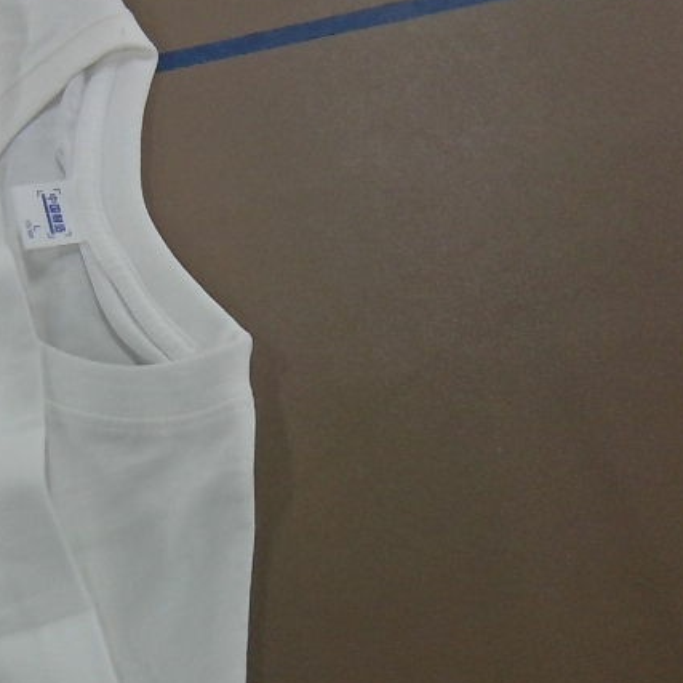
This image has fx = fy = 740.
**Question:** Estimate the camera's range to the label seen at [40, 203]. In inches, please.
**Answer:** 12.1 in

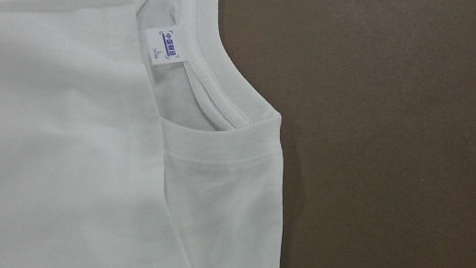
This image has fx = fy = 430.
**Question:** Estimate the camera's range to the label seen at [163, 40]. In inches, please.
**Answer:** 12.3 in

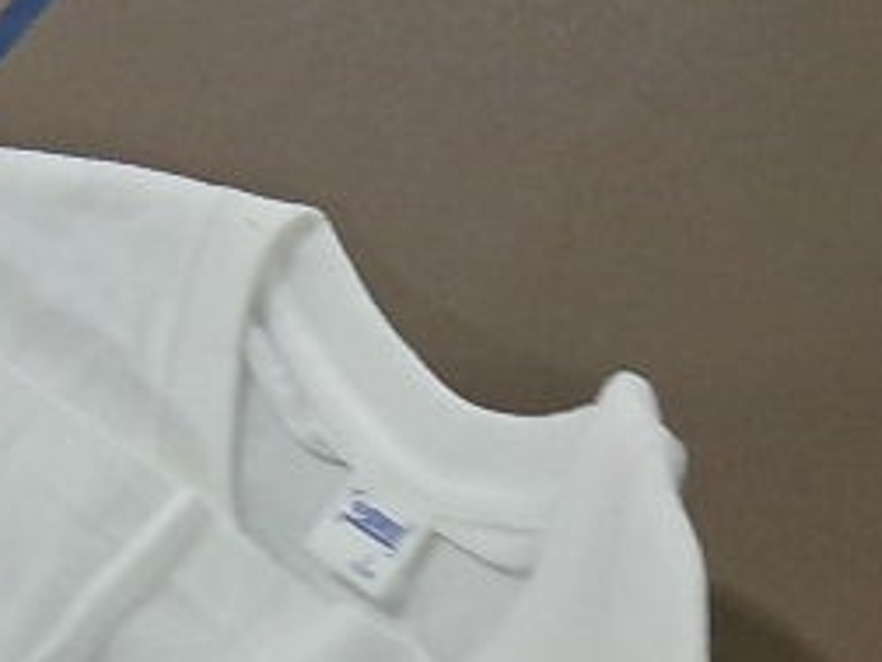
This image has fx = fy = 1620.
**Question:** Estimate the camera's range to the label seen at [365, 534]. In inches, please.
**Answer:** 15.4 in

